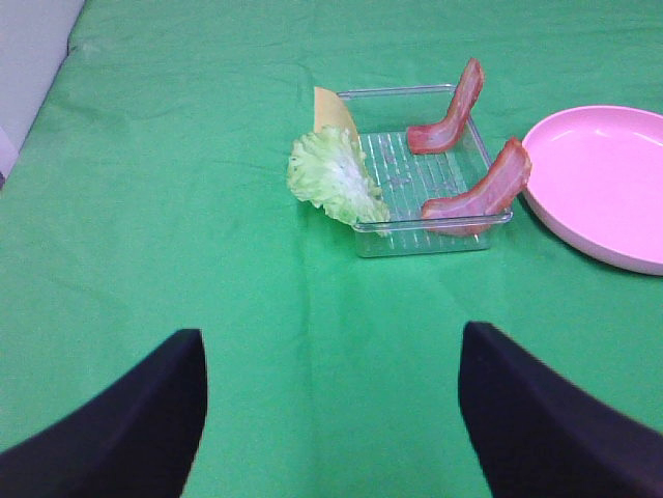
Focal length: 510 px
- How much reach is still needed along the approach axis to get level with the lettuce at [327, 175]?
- 0.322 m
